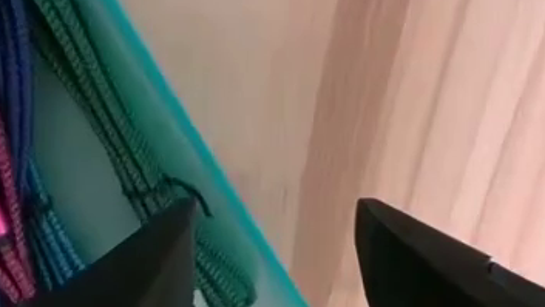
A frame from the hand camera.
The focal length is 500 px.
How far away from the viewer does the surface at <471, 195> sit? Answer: 8.7 inches
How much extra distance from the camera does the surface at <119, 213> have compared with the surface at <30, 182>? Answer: 1.0 inches
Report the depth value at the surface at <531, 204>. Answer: 9.1 inches
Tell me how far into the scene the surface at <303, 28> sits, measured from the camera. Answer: 7.0 inches
